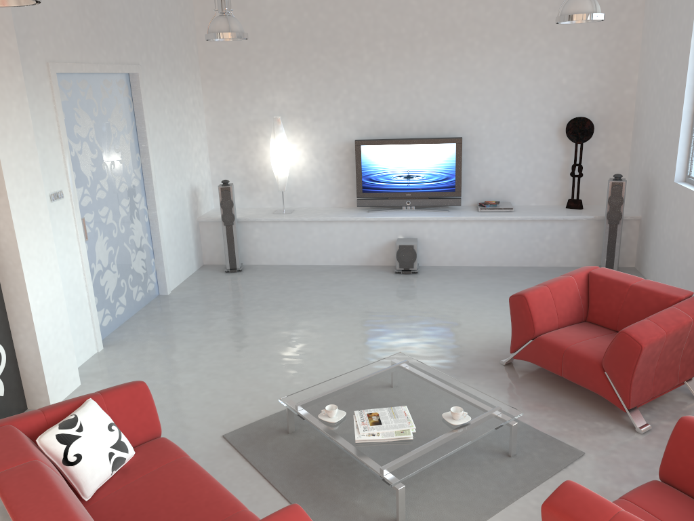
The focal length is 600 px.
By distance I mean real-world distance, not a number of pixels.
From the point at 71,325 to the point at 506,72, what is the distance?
5686 mm

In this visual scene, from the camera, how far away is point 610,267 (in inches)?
277

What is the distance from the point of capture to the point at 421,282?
23.2 ft

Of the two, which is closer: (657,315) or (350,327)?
(657,315)

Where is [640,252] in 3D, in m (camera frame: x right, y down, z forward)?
(3.48, -0.09, 7.11)

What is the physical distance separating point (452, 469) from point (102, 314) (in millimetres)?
3768

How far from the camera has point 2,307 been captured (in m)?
4.35

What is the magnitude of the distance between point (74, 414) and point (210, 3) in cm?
612

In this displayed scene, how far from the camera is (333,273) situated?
7.53 m

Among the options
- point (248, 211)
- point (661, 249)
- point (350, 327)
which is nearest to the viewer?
point (350, 327)

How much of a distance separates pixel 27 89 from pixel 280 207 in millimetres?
4096

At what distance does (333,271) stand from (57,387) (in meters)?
3.72

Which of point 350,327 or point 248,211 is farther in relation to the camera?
point 248,211

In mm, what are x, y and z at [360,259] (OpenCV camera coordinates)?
(180, -13, 7787)

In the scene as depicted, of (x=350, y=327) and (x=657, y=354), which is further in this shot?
(x=350, y=327)

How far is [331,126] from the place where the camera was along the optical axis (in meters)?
7.94

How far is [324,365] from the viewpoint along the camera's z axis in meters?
5.14

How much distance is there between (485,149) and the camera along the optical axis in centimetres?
774

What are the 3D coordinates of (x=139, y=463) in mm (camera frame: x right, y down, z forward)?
(-1119, 1097, 3249)

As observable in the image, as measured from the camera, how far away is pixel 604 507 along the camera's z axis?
2369 millimetres

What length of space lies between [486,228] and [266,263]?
2886mm

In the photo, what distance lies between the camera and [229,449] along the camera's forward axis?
4015mm

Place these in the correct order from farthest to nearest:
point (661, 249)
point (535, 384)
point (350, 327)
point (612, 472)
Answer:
point (661, 249), point (350, 327), point (535, 384), point (612, 472)
